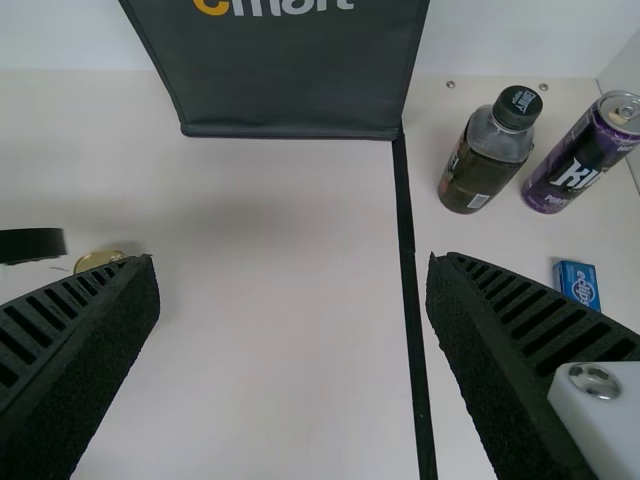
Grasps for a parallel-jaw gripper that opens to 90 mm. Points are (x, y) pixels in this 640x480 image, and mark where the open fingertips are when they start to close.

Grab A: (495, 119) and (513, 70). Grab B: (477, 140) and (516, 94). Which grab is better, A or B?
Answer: B

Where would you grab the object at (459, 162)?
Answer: [[472, 100], [535, 150]]

